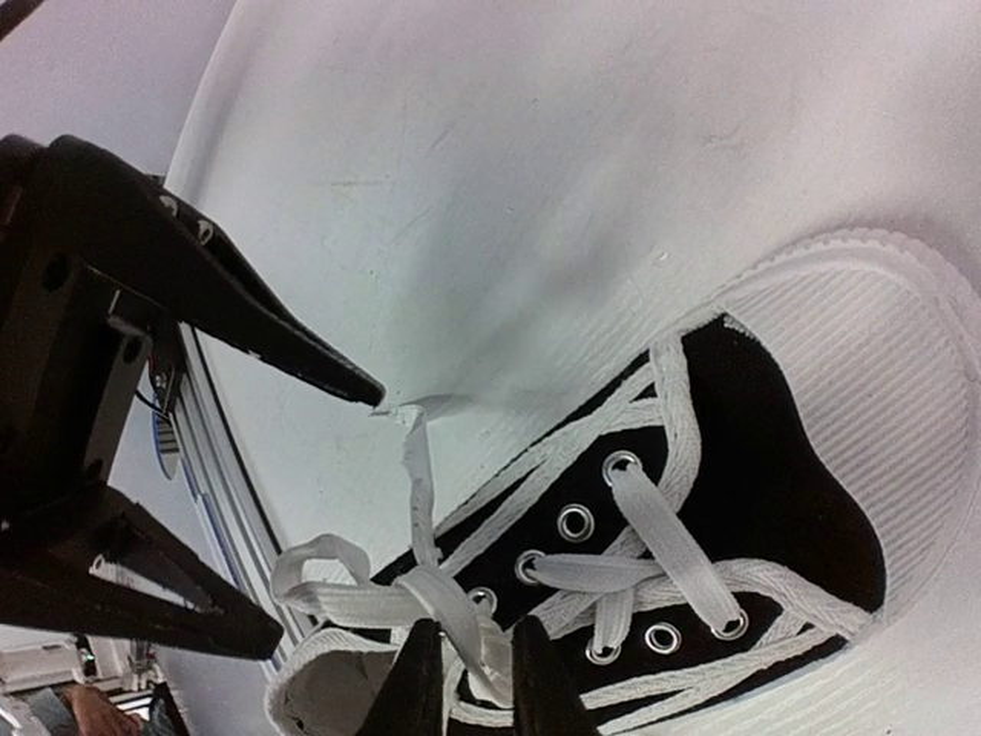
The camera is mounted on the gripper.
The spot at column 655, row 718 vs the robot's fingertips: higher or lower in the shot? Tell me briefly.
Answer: In the shot, the spot at column 655, row 718 appears lower than the robot's fingertips.
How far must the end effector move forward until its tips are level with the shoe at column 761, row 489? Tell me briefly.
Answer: 14 millimeters along the approach axis.
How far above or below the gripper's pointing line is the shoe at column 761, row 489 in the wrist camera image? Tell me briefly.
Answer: 23 millimeters up in the wrist view.
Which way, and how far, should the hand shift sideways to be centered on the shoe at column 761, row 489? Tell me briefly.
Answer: Close to 55 millimeters right.
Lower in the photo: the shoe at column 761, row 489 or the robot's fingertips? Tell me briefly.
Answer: In the photo, the robot's fingertips appear lower than the shoe at column 761, row 489.
